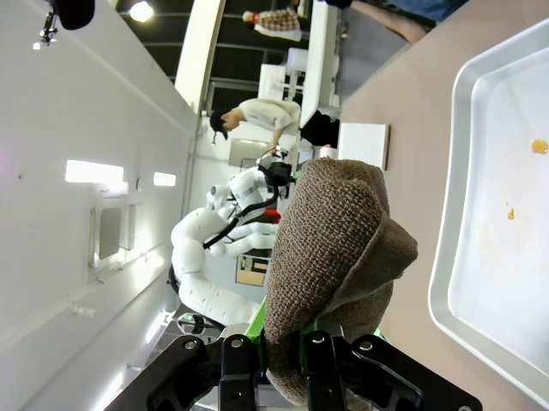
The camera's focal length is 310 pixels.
What depth would a depth sensor at the camera report for the cloth @ (334,248)? Use a full sentence.

The camera is separated from the cloth @ (334,248) by 0.3 feet.

What's the z-distance of the surface at (88,127) from the camera? Use a full sentence.

The surface at (88,127) has a depth from the camera of 7.4 feet.

Say the depth of the surface at (348,66). Use a full sentence.

Looking through the camera, the surface at (348,66) is about 11.9 feet away.

How far back from the lens is the surface at (313,32)? Use a full sentence.

The distance from the camera to the surface at (313,32) is 6.5 feet.

Could you check which is nearer to the camera, the surface at (458,100) or the surface at (154,195)? Use a full sentence.

The surface at (458,100) and the surface at (154,195) differ in depth, and the closer of them is the surface at (458,100).

Is the surface at (158,312) further back in the scene than the surface at (331,78)?

yes

Estimate the real-world distance between the cloth @ (334,248) and the surface at (88,127). Use a full sentence.

distance from the cloth @ (334,248) to the surface at (88,127) is roughly 9.1 feet

If I drew a straight line from the surface at (158,312) to the surface at (331,78), how long would it be? Use a full sentence.

A string stretched from the surface at (158,312) to the surface at (331,78) would measure 14.8 feet.

